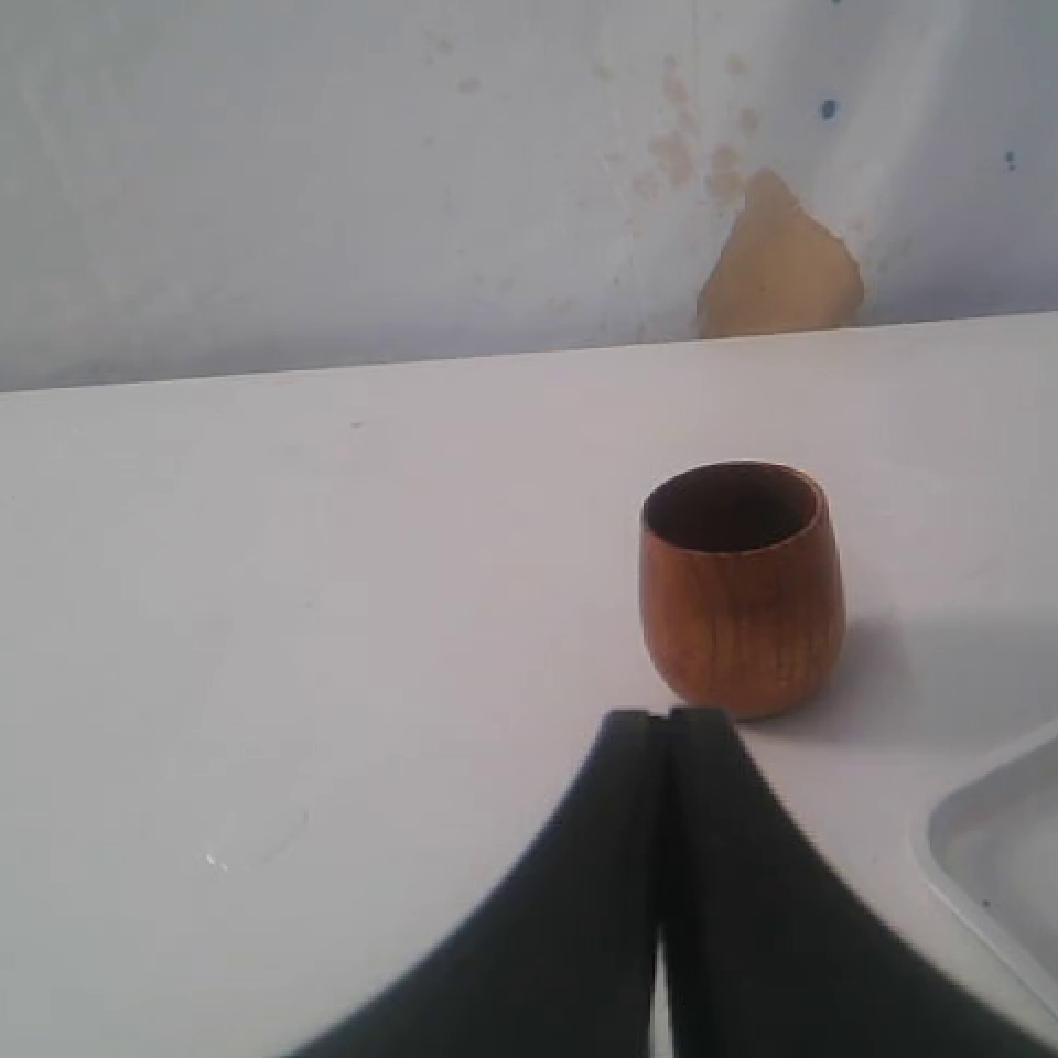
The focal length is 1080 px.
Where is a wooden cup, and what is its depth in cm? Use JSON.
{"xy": [741, 571], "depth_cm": 35.8}
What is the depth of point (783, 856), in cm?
8.6
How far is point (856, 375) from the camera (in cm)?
64.6
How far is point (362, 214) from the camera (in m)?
0.717
